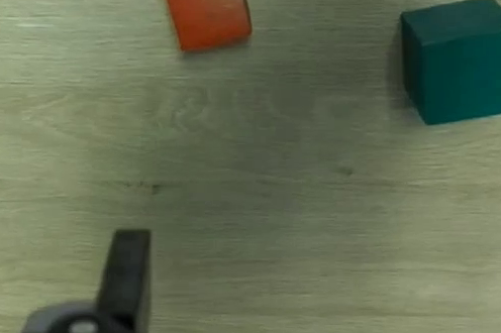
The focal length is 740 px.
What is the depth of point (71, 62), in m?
0.43
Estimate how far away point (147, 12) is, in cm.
41.6
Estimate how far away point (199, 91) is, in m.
0.44
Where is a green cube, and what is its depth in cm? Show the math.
Pixel: (460, 37)
Edges: (453, 3), (472, 118)
Apparent span = √((472 - 453)² + (118 - 3)²) = 117 px
True span ≈ 6.5 cm
Depth = focal length · true span / apparent span = 740 · 6.5 / 117 = 41.1 cm
